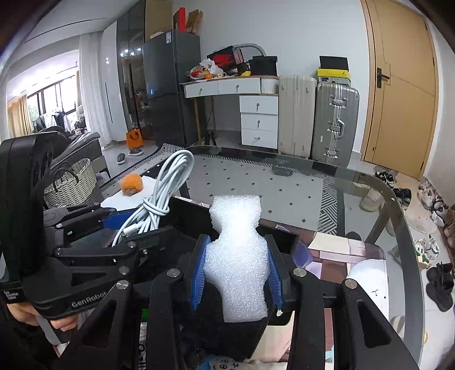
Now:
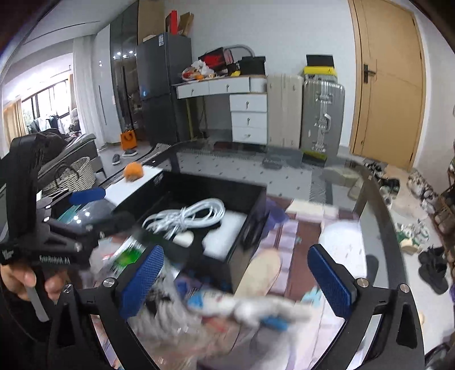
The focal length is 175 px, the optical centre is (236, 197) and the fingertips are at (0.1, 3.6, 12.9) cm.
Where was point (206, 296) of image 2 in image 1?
[216, 366]
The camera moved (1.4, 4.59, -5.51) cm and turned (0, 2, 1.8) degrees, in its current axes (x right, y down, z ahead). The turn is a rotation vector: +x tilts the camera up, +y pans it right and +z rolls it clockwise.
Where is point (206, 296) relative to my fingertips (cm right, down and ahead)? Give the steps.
Same point in image 1: (216, 366)
Lens distortion: too large to triangulate
Estimated depth ≈ 14.6 cm
Right of the camera ≈ -2.8 cm
Down from the camera ≈ 9.4 cm
Offset = (right, down, depth) - fingertips = (-2.8, 9.4, 14.6) - (0.1, 3.6, 12.9) = (-2.9, 5.8, 1.7) cm
Is that point where the fingertips would close? no
